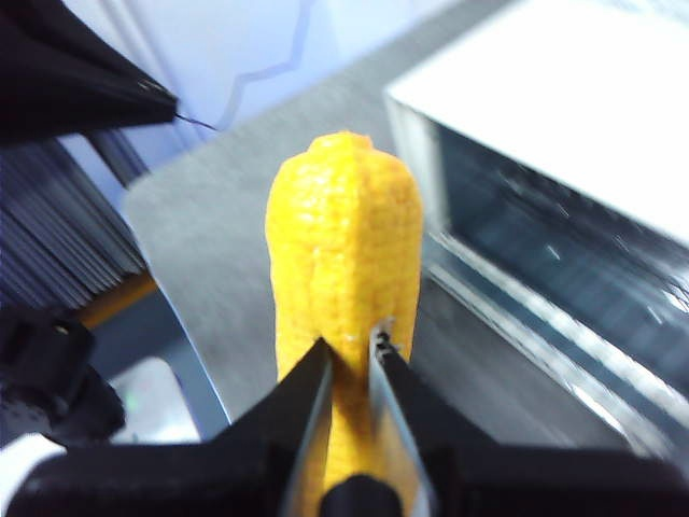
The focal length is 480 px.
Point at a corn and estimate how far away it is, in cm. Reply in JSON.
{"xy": [342, 215], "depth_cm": 11.5}
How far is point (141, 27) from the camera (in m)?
1.08
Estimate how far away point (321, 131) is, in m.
0.75
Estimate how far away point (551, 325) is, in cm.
40.8
